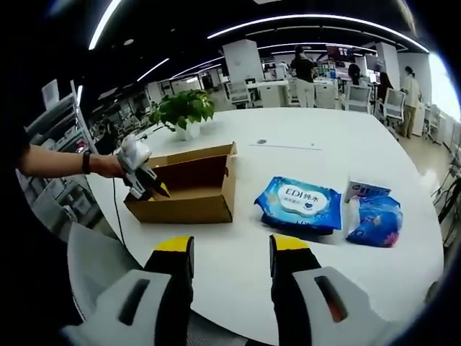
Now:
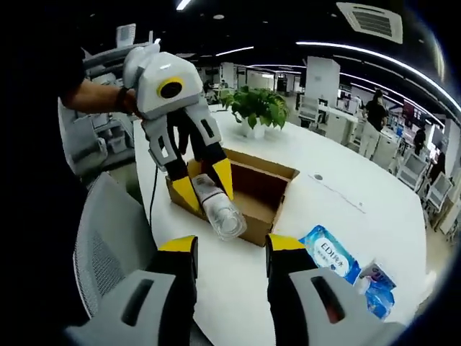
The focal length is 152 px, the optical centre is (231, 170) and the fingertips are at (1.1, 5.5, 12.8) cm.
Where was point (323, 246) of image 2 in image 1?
[288, 192]
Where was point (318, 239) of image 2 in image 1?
[279, 189]
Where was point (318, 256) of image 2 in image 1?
[287, 202]
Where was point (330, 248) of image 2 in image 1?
[296, 190]
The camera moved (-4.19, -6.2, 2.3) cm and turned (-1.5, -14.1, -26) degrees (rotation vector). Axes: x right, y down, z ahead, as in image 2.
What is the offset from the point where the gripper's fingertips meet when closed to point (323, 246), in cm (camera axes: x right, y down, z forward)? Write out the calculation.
Match in image 1: (288, 192)
Lens distortion: too large to triangulate
Depth by eye ~ 25.4 cm
Right of the camera ~ 20.0 cm
Down from the camera ~ 16.6 cm
From the fingertips = (right, down, depth) - fingertips = (20.0, 16.6, 25.4) - (1.1, 5.5, 12.8) = (18.9, 11.1, 12.6) cm
Would the fingertips close on that exact spot? no
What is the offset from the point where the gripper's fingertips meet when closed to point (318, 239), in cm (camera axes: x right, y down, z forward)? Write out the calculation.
Match in image 1: (279, 189)
Lens distortion: too large to triangulate
Depth by eye ~ 27.3 cm
Right of the camera ~ 19.3 cm
Down from the camera ~ 15.4 cm
From the fingertips = (right, down, depth) - fingertips = (19.3, 15.4, 27.3) - (1.1, 5.5, 12.8) = (18.2, 9.9, 14.5) cm
Would the fingertips close on that exact spot? no
